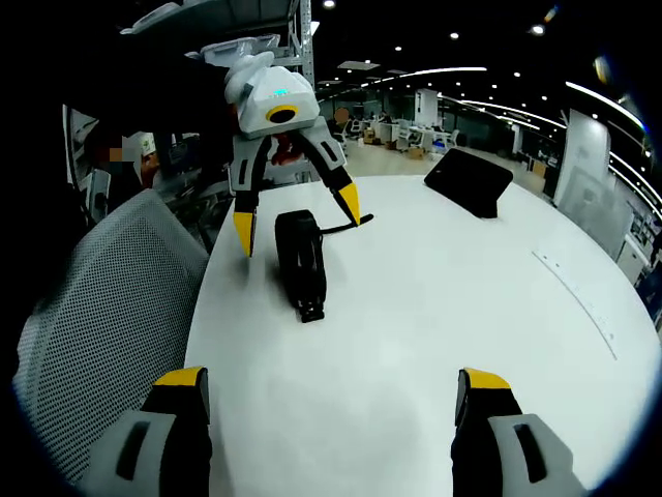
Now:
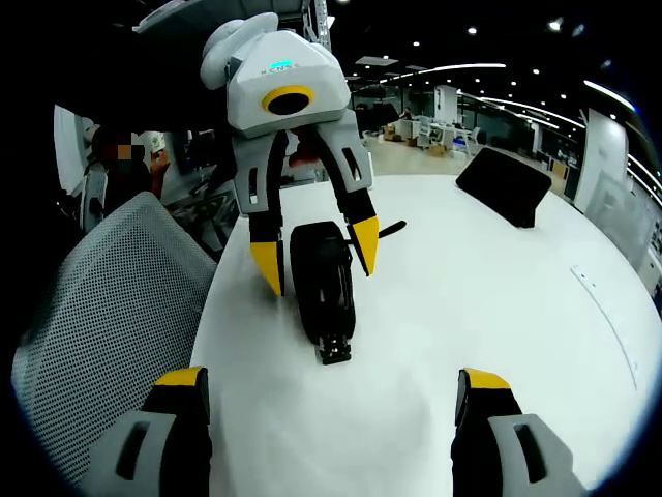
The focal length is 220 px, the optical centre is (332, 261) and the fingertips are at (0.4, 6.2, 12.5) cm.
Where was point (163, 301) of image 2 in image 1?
[162, 292]
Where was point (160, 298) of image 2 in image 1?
[159, 289]
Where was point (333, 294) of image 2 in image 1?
[308, 260]
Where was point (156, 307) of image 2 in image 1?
[157, 295]
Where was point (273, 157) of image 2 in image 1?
[260, 153]
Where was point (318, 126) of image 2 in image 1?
[299, 130]
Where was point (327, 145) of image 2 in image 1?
[308, 140]
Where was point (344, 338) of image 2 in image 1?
[318, 299]
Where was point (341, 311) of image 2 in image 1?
[315, 275]
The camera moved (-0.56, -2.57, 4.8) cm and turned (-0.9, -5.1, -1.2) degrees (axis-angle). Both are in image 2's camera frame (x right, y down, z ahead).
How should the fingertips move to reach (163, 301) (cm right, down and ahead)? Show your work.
In image 1: (162, 292)
Lens distortion: large, but it has little effect on this depth
With the camera's turn undone = (162, 292) rotated by (0.9, 5.1, 1.2) degrees = (191, 284)
Shift in x = 191 - 163 = 28 px
Pixels from centre = 191 - 332 = -141 px
Depth = (focal length * move right - pixels from centre * move ahead) / shift = (220 * (-0.56) - (-141) * 4.8) / 28 = (-123.2 - (-676.8)) / 28 = 553.6 / 28 = 19.8 cm
Right of the camera ~ -19.7 cm
Down from the camera ~ 4.7 cm
From the fingertips = (right, down, depth) - fingertips = (-19.7, 4.7, 19.8) - (0.4, 6.2, 12.5) = (-20.1, -1.5, 7.3) cm
Would the fingertips close on that exact spot? no
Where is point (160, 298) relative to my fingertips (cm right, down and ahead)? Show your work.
In image 1: (159, 289)
Lens distortion: large, but it has little effect on this depth
With the camera's turn undone = (159, 289) rotated by (0.9, 5.1, 1.2) degrees = (188, 281)
Shift in x = 188 - 160 = 28 px
Pixels from centre = 188 - 332 = -144 px
Depth = (focal length * move right - pixels from centre * move ahead) / shift = (220 * (-0.56) - (-144) * 4.8) / 28 = (-123.2 - (-691.2)) / 28 = 568 / 28 = 20.3 cm
Right of the camera ~ -20.8 cm
Down from the camera ~ 4.4 cm
From the fingertips = (right, down, depth) - fingertips = (-20.8, 4.4, 20.3) - (0.4, 6.2, 12.5) = (-21.2, -1.8, 7.8) cm
Would the fingertips close on that exact spot? no
